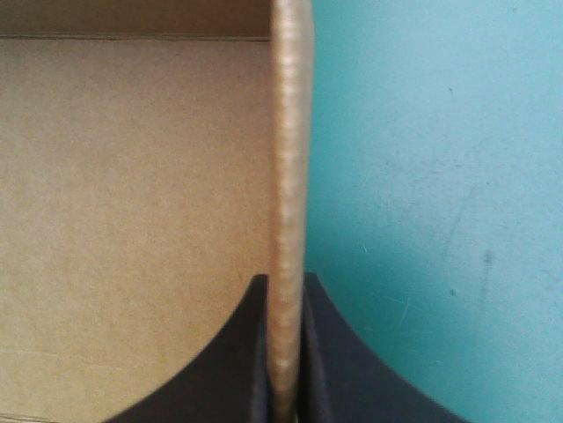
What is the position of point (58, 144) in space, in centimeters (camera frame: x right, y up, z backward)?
(-8.7, 1.8, -17.1)

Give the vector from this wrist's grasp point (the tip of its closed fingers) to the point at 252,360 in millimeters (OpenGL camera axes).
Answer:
(-6, 2, 46)

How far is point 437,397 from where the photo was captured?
0.325 m

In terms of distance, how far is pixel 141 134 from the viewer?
0.552ft

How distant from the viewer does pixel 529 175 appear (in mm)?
338

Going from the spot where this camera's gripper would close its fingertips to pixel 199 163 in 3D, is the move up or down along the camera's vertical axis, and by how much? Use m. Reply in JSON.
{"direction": "up", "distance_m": 0.043}

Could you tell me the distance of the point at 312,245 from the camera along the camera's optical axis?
38.6cm

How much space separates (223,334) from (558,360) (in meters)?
0.312

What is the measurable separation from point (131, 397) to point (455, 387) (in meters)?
0.242

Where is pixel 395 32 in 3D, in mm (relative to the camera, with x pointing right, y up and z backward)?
(105, 145, -399)

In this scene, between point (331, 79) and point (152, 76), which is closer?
point (152, 76)

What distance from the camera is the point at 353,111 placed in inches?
15.70

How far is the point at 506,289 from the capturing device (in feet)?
1.069

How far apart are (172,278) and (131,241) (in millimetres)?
22

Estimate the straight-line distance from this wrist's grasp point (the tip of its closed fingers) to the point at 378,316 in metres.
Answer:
0.253

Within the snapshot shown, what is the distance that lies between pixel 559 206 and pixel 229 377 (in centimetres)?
33.4

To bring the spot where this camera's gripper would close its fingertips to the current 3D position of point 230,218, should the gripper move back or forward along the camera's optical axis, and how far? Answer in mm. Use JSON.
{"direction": "forward", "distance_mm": 47}

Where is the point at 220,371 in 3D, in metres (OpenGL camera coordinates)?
(-0.010, -0.030, -0.073)

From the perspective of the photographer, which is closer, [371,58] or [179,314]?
[179,314]

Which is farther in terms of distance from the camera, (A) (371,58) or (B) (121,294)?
(A) (371,58)

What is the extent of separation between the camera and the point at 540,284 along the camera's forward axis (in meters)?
0.319

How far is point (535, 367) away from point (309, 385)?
11.93 inches

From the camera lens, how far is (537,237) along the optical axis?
32.6cm

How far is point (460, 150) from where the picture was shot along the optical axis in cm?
35.9

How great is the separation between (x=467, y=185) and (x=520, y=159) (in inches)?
1.70
